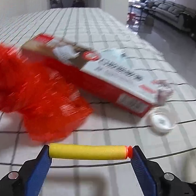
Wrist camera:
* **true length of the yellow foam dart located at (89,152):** 64mm
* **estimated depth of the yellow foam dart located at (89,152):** 111mm
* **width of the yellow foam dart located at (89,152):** 12mm
